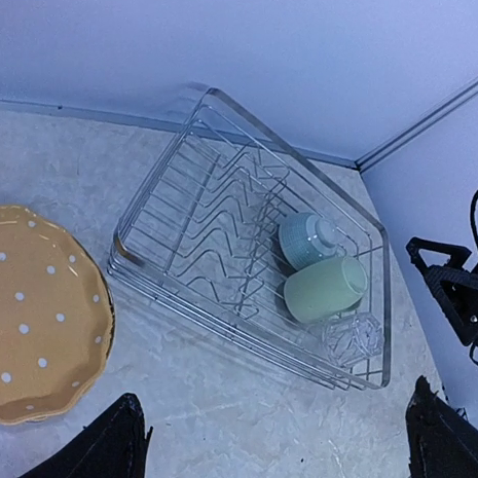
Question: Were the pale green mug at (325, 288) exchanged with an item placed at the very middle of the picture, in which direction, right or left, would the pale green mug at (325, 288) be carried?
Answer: Left.

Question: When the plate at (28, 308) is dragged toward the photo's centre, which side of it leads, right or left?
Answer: Right.

